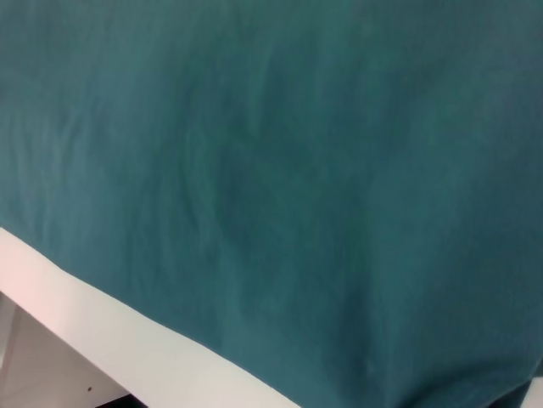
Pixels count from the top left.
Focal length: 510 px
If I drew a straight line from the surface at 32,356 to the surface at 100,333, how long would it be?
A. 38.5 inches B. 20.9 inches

B

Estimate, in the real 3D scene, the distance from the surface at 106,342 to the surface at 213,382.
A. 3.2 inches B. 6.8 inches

A

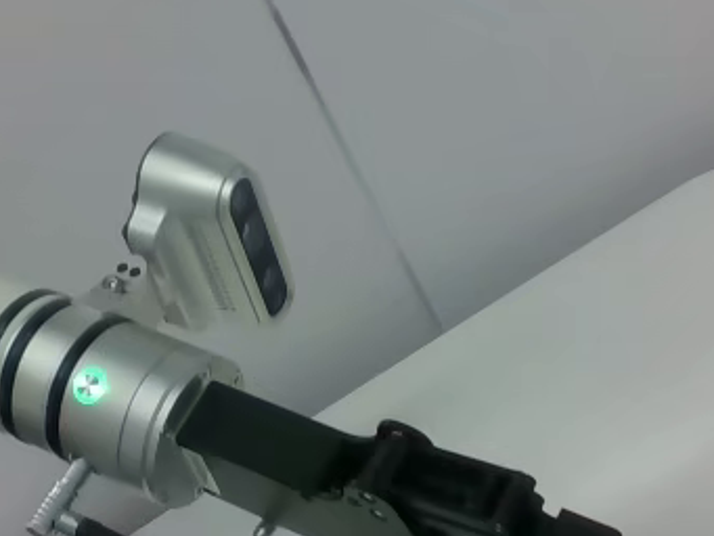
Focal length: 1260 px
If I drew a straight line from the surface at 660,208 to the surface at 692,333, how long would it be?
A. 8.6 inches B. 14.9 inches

A

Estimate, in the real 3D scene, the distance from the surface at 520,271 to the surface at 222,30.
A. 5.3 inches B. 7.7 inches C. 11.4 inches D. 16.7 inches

C

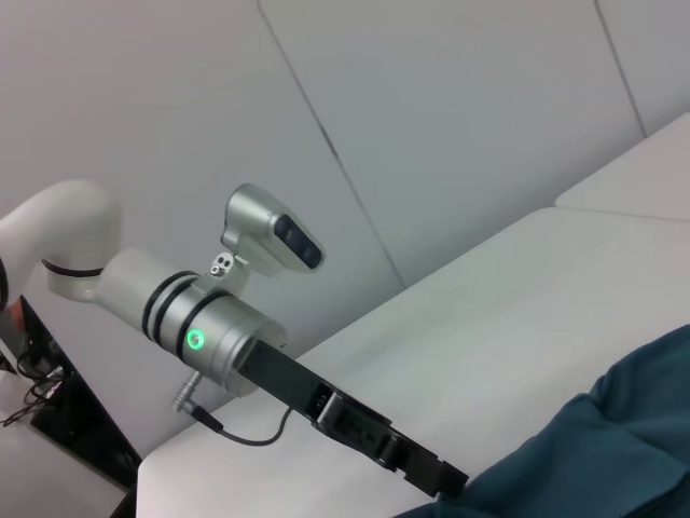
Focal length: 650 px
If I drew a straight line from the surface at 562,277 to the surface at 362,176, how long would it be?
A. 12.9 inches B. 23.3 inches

A

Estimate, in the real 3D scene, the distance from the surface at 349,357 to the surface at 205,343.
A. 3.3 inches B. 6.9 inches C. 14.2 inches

C

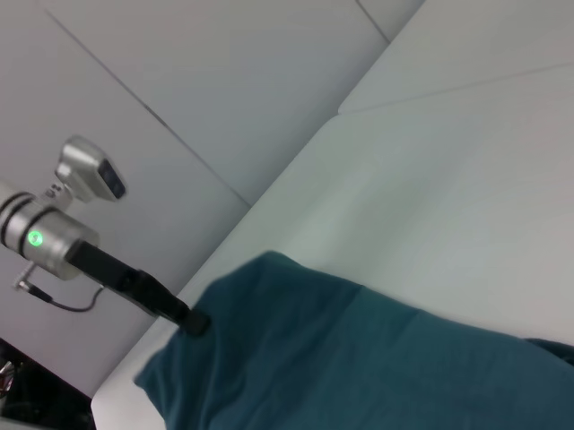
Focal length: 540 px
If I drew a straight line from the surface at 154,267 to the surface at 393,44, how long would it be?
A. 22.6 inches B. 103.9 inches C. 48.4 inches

A

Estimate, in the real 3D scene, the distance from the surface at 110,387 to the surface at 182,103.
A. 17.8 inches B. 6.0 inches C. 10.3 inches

A

